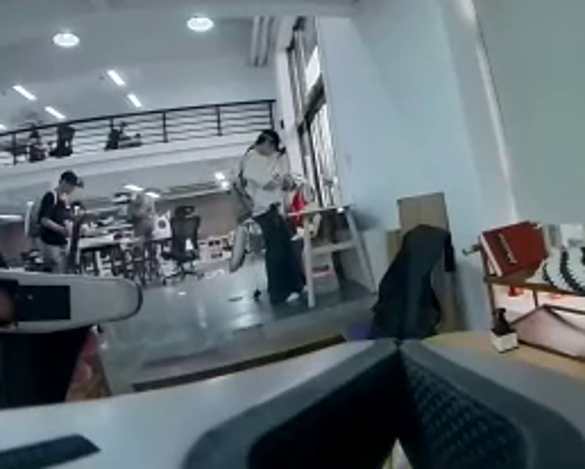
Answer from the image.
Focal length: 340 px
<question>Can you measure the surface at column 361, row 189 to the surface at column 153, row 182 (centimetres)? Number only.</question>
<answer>308.0</answer>
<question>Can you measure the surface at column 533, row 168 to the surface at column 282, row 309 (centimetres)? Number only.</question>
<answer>218.9</answer>
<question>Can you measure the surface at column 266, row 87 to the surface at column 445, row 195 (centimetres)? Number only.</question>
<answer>398.9</answer>
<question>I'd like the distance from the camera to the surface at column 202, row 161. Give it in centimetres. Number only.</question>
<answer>488.7</answer>
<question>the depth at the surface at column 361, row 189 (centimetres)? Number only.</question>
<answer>315.4</answer>
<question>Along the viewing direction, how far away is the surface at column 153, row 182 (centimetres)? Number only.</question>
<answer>481.5</answer>
